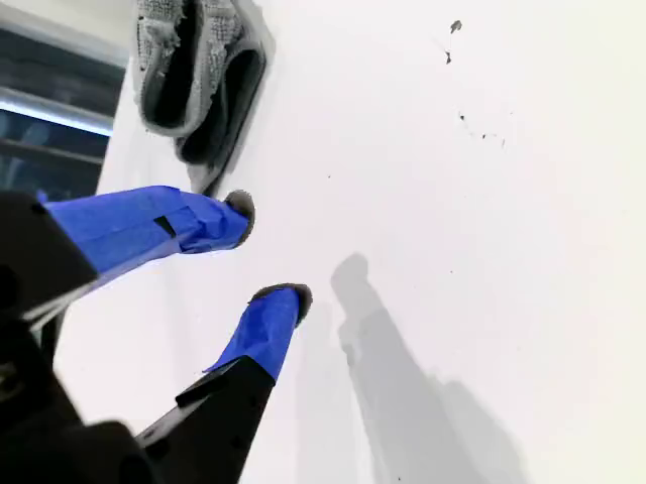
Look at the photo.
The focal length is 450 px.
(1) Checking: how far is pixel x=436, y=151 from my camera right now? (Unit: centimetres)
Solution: About 12.4 cm
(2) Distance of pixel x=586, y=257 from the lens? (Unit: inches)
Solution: About 3.5 in
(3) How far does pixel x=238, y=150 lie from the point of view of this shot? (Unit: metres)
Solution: About 0.231 m
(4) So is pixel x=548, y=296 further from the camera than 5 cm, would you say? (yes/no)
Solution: Yes
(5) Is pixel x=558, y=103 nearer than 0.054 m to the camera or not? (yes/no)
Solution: No
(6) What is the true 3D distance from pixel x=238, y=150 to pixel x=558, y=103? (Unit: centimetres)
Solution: About 16.4 cm
